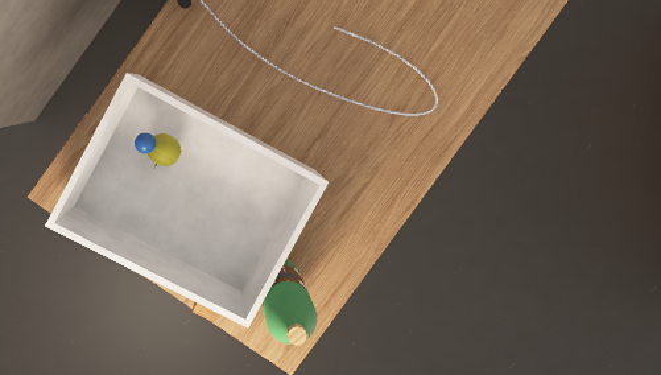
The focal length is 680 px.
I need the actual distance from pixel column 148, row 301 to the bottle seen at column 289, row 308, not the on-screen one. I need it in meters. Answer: about 1.08 meters
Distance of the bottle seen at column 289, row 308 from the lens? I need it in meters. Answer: about 1.15 meters
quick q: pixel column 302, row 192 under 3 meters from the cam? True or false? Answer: true
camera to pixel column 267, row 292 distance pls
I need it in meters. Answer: about 1.23 meters
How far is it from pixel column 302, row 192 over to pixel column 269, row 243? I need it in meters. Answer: about 0.13 meters
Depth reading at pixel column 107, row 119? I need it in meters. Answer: about 1.14 meters
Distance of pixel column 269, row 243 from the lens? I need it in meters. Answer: about 1.38 meters
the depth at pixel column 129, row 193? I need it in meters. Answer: about 1.33 meters
